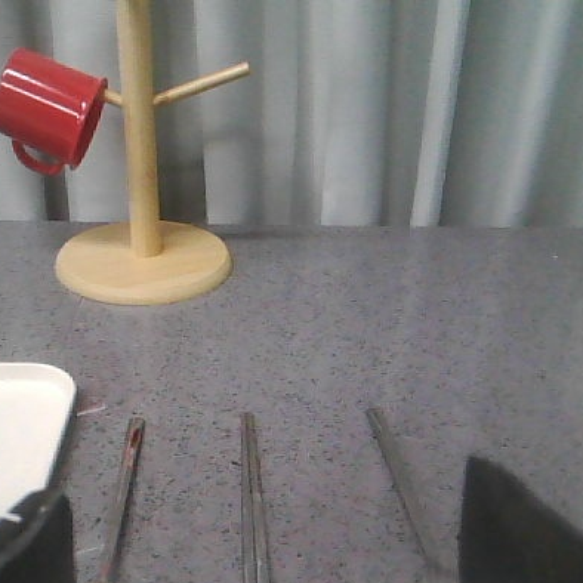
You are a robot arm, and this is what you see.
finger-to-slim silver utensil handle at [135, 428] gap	330 mm
